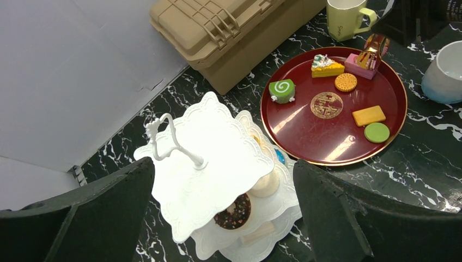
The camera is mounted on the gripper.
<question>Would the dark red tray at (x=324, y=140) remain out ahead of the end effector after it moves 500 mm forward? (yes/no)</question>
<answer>no</answer>
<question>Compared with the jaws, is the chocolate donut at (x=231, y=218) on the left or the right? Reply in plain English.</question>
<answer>I'd say right.</answer>
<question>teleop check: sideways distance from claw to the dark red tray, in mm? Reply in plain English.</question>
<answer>Estimate: 218 mm to the right.</answer>
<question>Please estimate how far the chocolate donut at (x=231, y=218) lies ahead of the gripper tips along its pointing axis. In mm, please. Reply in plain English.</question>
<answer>The chocolate donut at (x=231, y=218) is 50 mm ahead.</answer>
